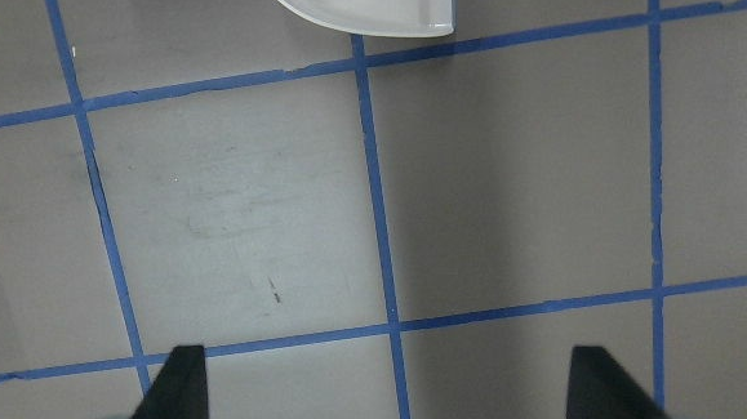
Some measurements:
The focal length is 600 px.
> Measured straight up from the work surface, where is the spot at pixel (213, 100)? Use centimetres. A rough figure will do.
0
